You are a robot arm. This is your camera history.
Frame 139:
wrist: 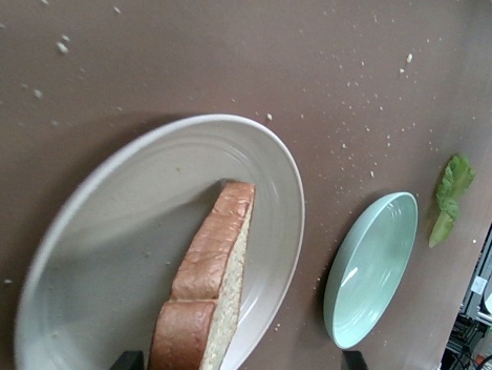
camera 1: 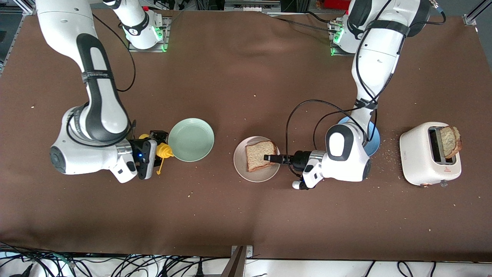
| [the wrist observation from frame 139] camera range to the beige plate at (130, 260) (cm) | 22 |
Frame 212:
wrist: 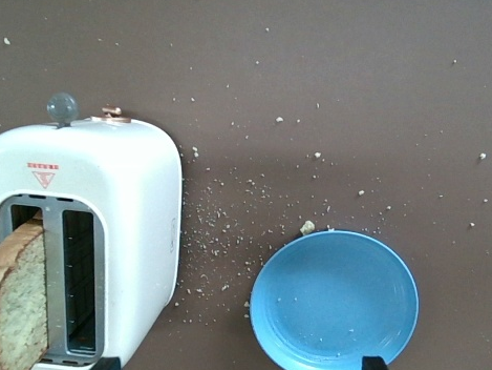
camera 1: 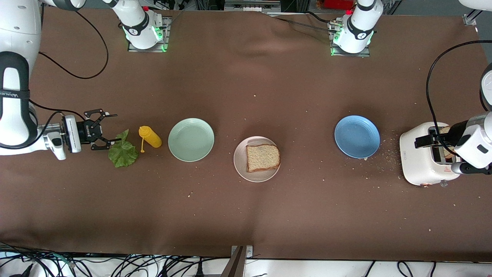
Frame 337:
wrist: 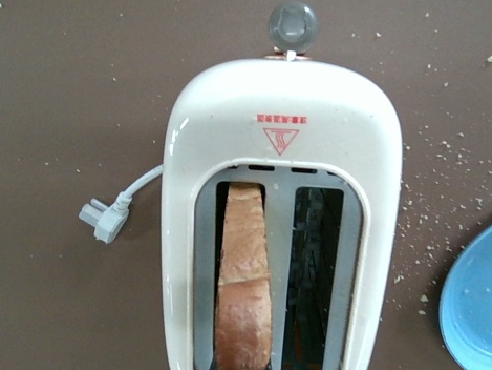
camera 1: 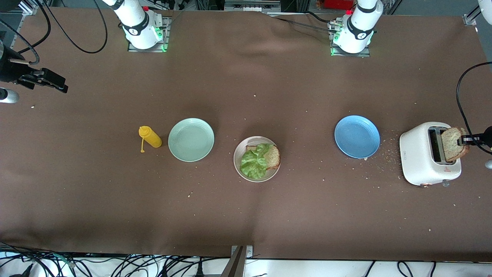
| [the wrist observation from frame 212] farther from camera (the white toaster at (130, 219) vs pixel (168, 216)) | pixel (168, 216) |
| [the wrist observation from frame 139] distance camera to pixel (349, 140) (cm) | 38 |
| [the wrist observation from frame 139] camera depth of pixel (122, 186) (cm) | 20 |
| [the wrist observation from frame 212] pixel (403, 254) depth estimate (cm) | 47 |
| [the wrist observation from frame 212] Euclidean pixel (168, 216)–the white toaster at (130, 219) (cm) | 9 |
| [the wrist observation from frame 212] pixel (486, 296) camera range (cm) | 47 |
